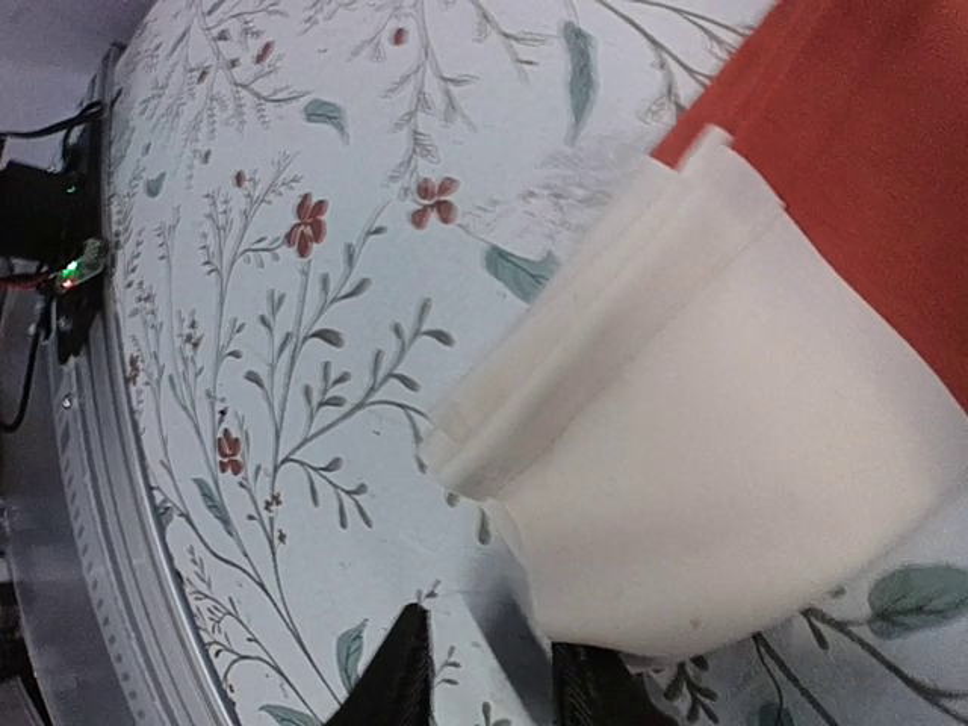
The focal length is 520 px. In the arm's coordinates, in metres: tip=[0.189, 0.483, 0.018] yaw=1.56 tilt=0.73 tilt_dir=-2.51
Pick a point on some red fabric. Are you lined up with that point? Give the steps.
Red fabric: pixel (841, 99)
Going straight down, the gripper lands at: (511, 610)
Gap right in the image: about 0.072 m
Gap up in the image: about 0.090 m
Image right, in the arm's axes = (cos(yaw), sin(yaw)) = (cos(1.56), sin(1.56)) = (0.011, 1.000)
Image up, in the arm's axes = (-sin(yaw), cos(yaw)) = (-1.000, 0.011)
Move = gap right * image right + gap up * image up = 0.072 * (0.011, 1.000) + 0.090 * (-1.000, 0.011) = (-0.089, 0.073) m
Target = tip + move = (0.189, 0.483) + (-0.089, 0.073) = (0.100, 0.556) m
Length of the move = sqrt((-0.089)^2 + 0.073^2) = 0.115 m
Lined up (within 0.02 m)? 0.115 >= 0.02, so no
